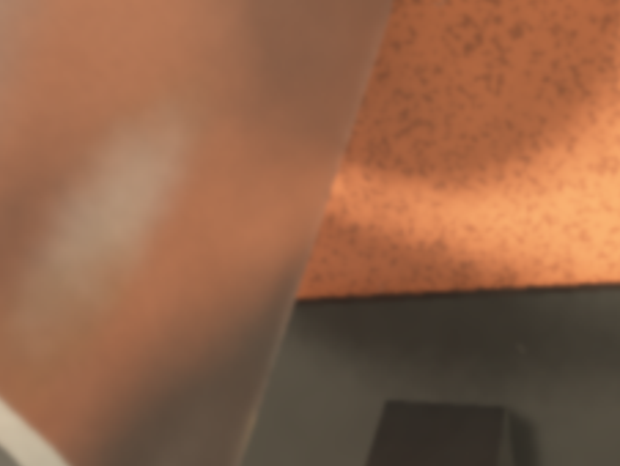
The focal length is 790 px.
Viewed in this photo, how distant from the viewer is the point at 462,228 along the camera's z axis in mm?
161

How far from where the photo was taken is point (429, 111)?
14.7 cm

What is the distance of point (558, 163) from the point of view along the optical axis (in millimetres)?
144

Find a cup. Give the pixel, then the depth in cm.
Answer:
[31, 237], 4.7 cm

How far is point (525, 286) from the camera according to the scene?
0.541ft

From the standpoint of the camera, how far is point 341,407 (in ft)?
0.67

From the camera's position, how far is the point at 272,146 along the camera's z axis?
0.242 feet
